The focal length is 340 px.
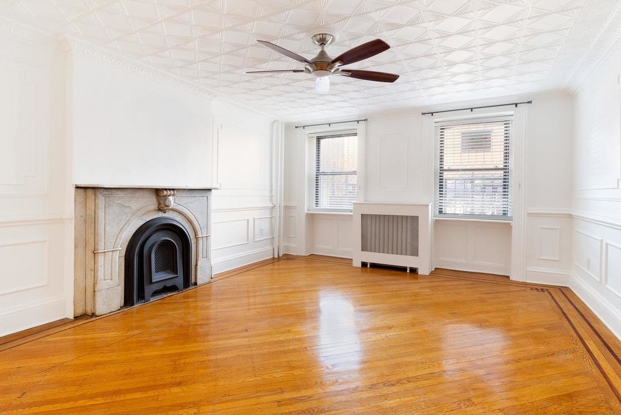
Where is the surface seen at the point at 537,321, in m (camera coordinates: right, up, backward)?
(2.14, -1.07, -3.21)

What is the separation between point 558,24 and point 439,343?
2681 millimetres

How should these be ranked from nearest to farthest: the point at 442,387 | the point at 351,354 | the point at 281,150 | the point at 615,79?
the point at 442,387
the point at 351,354
the point at 615,79
the point at 281,150

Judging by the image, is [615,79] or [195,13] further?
[615,79]

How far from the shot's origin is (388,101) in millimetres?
4950

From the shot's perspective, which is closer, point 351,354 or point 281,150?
point 351,354

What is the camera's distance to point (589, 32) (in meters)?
2.78

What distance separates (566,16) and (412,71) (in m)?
1.42

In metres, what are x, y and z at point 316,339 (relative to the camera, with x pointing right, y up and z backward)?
(0.04, -1.08, -2.77)

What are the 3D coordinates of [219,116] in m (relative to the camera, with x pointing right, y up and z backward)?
(-1.34, 1.33, -4.93)

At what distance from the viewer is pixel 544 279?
4582 mm

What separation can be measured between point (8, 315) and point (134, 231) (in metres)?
1.20

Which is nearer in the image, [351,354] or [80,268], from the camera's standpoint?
[351,354]

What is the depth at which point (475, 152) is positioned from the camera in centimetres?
515

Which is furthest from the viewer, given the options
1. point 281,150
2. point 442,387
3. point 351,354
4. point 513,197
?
point 281,150

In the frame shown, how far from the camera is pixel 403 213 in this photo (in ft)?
17.1

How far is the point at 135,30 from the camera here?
9.32 feet

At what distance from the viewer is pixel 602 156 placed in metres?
3.37

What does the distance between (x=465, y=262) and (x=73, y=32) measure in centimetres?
558

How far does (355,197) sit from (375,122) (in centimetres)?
134

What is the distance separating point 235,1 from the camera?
2406 mm

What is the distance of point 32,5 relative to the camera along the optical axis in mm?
2466

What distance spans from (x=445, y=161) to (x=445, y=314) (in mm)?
2777
